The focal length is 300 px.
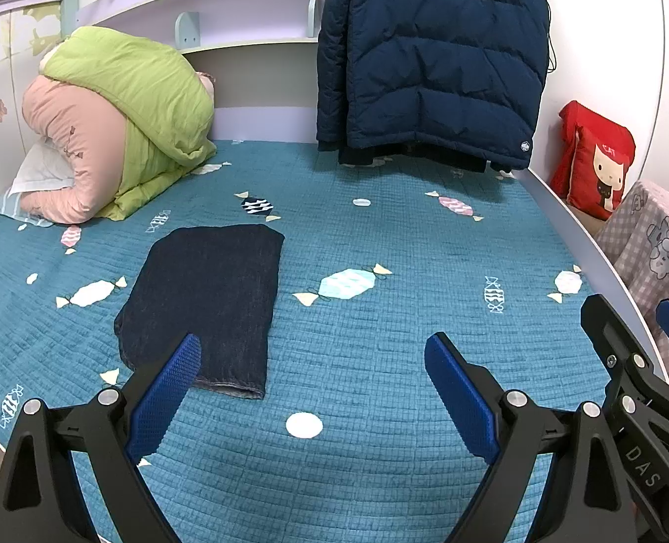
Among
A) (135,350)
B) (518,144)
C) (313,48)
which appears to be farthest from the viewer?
(313,48)

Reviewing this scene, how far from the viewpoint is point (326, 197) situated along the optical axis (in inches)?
29.88

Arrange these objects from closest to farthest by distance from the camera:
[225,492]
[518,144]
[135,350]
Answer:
[225,492] → [135,350] → [518,144]

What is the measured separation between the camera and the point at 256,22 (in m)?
0.741

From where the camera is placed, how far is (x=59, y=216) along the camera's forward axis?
588mm

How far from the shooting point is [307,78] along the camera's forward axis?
905 mm

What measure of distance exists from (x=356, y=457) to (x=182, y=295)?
0.348 meters

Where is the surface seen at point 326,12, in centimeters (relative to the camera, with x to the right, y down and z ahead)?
(-0.7, -58.8, 50.2)

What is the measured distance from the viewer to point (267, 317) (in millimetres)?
425

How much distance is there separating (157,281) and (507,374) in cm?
59.1

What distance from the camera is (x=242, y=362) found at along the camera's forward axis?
360 millimetres

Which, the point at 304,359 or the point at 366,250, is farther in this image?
the point at 366,250

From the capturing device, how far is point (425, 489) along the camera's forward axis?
272 millimetres

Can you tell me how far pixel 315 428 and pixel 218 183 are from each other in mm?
735

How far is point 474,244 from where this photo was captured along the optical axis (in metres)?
0.630

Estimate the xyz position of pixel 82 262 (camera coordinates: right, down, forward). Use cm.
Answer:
(-58.7, -1.2, 52.8)

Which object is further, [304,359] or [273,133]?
[273,133]

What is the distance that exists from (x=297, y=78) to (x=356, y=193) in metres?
0.524

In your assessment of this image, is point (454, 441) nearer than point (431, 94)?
Yes

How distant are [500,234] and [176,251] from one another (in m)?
0.722

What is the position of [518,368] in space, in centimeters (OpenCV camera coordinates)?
(29.1, 15.5, 39.5)

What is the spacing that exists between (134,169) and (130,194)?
72 mm

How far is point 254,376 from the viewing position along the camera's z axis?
1.153ft
